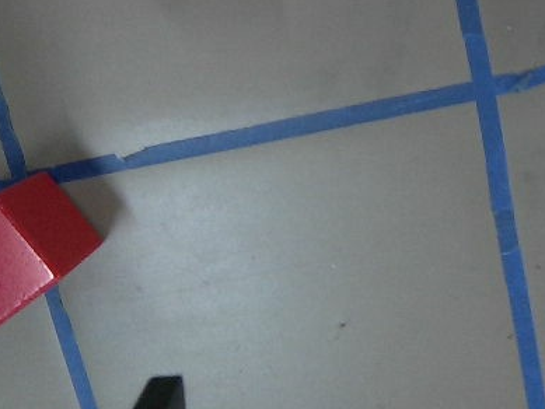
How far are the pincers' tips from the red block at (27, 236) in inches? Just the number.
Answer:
8
